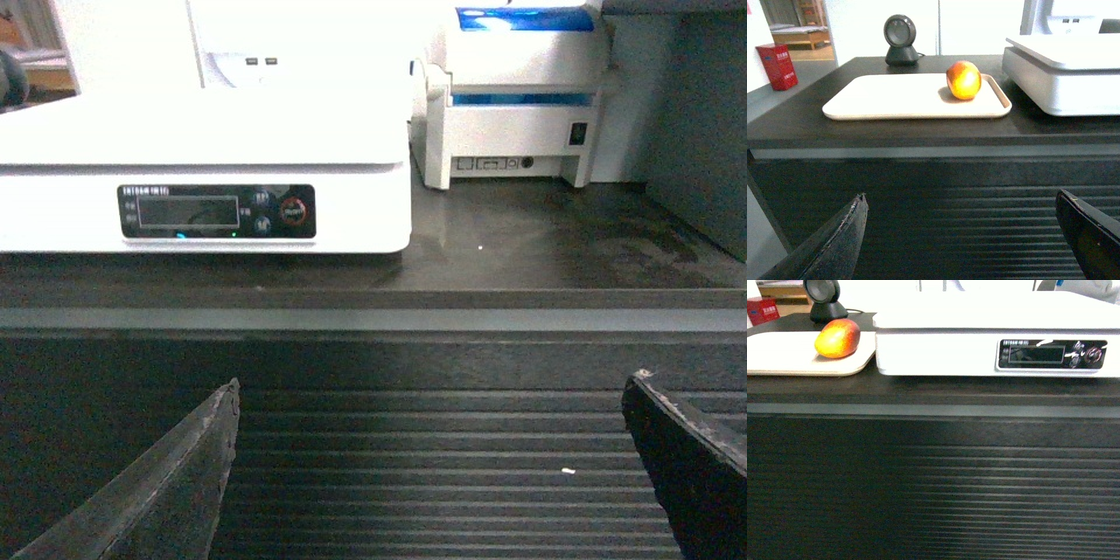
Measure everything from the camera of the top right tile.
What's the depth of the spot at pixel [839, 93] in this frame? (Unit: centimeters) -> 43
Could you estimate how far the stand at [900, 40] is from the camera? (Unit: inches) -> 26
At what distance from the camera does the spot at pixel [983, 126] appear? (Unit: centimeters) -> 33
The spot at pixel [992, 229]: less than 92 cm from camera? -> yes
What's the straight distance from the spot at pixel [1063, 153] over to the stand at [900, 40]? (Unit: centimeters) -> 54
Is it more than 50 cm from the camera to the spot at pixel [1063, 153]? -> no
